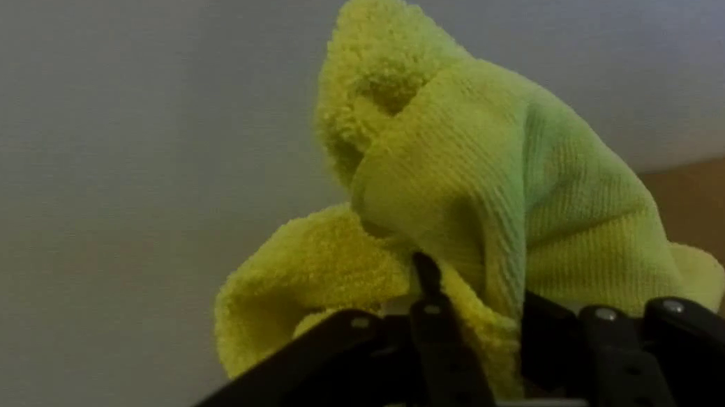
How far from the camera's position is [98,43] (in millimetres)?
288

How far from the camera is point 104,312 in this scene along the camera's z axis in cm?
33.3

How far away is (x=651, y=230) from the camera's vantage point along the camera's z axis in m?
0.156

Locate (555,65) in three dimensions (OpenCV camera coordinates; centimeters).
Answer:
(11.8, -8.5, 31.8)

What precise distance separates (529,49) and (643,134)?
100 mm

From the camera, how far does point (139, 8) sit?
284 millimetres

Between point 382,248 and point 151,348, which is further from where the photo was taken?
point 151,348

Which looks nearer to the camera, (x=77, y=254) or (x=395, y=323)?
(x=395, y=323)

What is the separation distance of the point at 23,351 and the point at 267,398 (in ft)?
1.057

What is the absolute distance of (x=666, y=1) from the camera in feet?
1.022

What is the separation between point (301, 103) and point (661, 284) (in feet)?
0.723

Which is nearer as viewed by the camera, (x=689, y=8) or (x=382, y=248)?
(x=382, y=248)

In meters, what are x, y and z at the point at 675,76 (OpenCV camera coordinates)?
(0.198, -0.080, 0.328)

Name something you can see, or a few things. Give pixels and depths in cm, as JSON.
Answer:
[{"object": "yellow towel", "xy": [453, 164], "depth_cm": 13.4}, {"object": "pale table", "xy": [68, 136], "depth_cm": 30.5}]

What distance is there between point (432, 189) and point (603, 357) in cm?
5.7

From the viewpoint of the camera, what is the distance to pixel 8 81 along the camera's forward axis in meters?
0.290

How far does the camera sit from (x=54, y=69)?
290 millimetres

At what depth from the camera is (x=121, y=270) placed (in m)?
0.330
